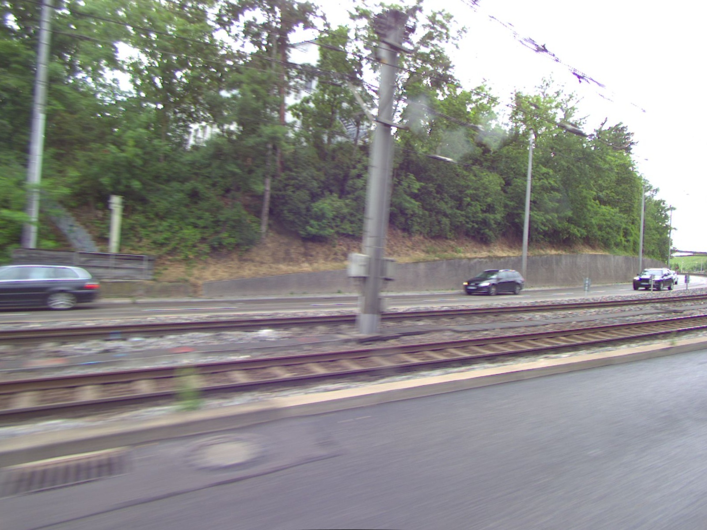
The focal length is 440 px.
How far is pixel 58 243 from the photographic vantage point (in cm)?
1724

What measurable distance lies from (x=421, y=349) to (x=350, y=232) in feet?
57.1

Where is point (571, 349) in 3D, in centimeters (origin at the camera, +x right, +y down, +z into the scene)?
(375, 140, 748)

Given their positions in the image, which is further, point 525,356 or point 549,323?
point 549,323

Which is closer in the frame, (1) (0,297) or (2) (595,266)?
(1) (0,297)

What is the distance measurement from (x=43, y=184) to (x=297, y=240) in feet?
36.5

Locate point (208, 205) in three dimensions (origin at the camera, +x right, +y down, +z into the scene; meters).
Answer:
(-7.08, -2.79, 21.25)

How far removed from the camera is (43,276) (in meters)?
13.1

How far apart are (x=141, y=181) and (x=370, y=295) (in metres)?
14.5

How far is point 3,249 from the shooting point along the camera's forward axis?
16187 mm

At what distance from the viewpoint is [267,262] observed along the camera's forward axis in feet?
69.7

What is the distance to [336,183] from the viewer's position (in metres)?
26.7

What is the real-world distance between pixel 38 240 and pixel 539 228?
120ft

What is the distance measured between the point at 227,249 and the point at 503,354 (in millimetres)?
16066

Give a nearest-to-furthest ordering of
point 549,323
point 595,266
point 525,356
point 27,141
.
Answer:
point 525,356
point 549,323
point 27,141
point 595,266

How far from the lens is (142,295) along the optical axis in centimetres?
1674

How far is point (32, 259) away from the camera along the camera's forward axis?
15.6 m

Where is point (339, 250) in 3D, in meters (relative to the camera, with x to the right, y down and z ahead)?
(-0.80, -0.80, 24.22)

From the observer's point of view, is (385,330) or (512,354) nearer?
(512,354)

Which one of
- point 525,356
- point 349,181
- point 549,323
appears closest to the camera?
point 525,356

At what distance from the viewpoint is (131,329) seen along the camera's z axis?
8.37 m

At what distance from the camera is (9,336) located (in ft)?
24.4

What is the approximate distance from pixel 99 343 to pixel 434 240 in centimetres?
2449
